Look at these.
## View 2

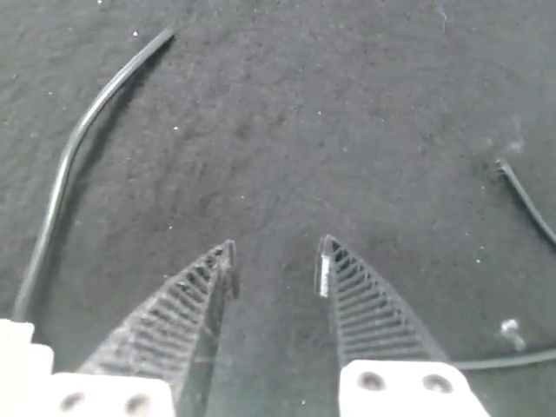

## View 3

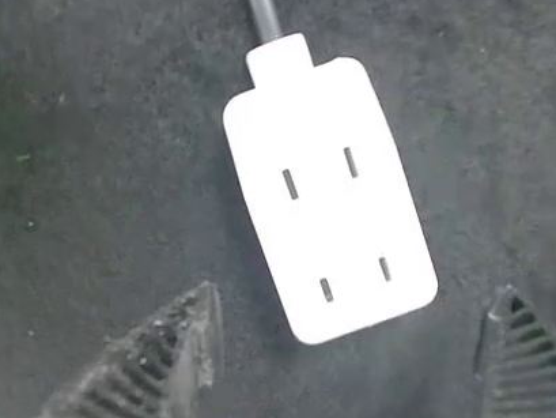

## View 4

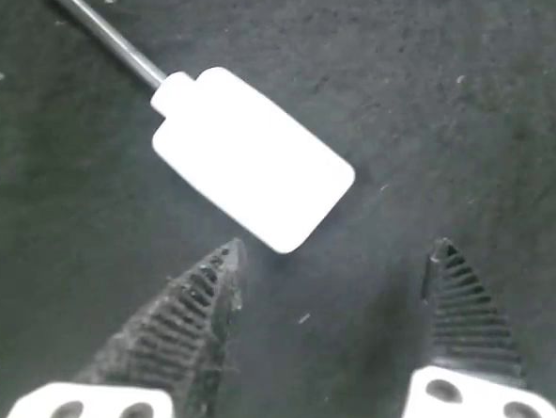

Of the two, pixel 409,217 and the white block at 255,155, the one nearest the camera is the white block at 255,155.
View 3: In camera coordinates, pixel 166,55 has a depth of 13 centimeters.
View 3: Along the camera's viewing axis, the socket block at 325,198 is 12 centimeters out.
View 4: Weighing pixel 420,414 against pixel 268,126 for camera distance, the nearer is pixel 420,414.
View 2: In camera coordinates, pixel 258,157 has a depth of 16 centimeters.
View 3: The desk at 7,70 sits 13 centimeters from the camera.
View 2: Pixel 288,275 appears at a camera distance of 15 centimeters.
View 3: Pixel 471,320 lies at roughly 14 centimeters from the camera.
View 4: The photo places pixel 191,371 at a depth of 8 centimeters.
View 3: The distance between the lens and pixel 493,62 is 13 centimeters.
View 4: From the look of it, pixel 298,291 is 14 centimeters from the camera.
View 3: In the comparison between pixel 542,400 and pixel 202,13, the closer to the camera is pixel 542,400.
